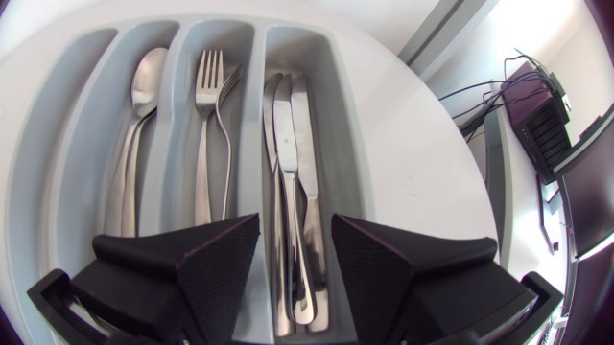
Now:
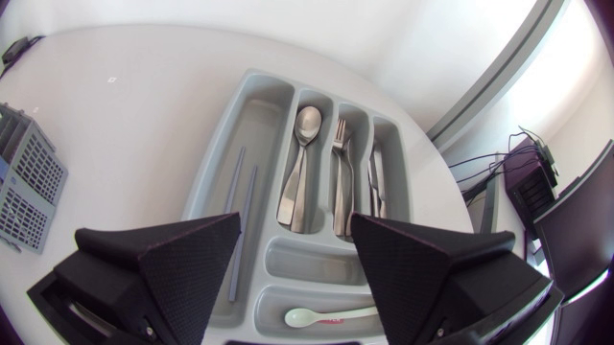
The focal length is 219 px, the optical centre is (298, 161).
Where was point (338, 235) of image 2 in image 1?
hidden
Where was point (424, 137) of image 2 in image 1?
[396, 60]
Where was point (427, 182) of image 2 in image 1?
[411, 130]
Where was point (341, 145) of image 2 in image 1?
[213, 97]
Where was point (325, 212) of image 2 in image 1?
hidden
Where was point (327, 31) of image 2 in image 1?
out of view
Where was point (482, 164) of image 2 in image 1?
[477, 93]
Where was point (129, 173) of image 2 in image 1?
out of view
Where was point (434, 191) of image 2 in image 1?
[425, 144]
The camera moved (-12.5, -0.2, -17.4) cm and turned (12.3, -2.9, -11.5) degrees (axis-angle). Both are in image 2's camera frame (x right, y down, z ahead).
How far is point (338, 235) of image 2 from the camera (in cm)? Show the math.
In image 1: hidden, so can't triangulate
Estimated depth ≈ 27.5 cm
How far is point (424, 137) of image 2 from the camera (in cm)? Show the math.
In image 1: (396, 60)
Lens distortion: too large to triangulate
Estimated depth ≈ 49.1 cm
